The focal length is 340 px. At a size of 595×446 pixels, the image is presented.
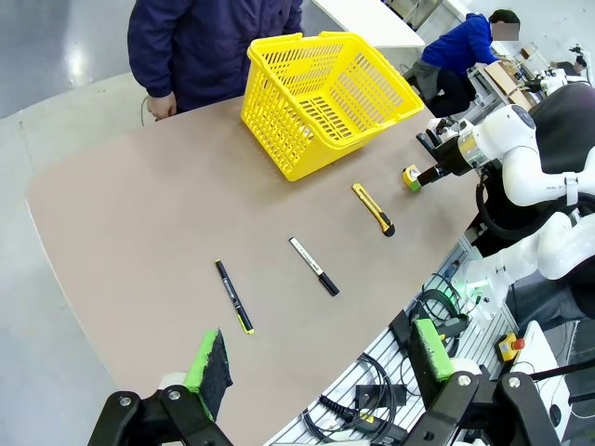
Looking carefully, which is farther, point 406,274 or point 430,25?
point 430,25

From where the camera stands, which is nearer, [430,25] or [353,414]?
[353,414]

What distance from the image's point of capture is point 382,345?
0.80 m

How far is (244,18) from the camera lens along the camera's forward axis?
2.169ft

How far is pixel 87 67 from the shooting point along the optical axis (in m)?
1.58

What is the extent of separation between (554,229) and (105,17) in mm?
2725

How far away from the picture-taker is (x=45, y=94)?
1398mm

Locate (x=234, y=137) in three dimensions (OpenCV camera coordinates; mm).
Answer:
(-125, -182, 675)

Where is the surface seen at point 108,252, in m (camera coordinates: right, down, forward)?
(-0.299, 0.042, 0.483)

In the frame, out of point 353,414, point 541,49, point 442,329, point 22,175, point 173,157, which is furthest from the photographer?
point 541,49

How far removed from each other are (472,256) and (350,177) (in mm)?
631

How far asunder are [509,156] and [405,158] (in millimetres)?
327

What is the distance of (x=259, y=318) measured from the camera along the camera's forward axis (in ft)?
1.80

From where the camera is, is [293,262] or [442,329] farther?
[442,329]

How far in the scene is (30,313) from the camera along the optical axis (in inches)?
40.16

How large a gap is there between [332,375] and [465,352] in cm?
59.9

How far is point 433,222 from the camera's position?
33.30 inches

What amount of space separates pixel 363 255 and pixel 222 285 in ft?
1.01

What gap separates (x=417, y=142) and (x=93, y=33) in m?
2.11

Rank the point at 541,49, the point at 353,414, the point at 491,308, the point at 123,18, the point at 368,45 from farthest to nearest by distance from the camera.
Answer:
the point at 541,49, the point at 123,18, the point at 491,308, the point at 368,45, the point at 353,414

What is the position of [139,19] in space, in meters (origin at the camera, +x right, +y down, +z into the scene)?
(-0.345, -0.457, 0.595)

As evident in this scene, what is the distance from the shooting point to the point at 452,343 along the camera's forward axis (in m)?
0.88

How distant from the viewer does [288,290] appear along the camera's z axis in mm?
593
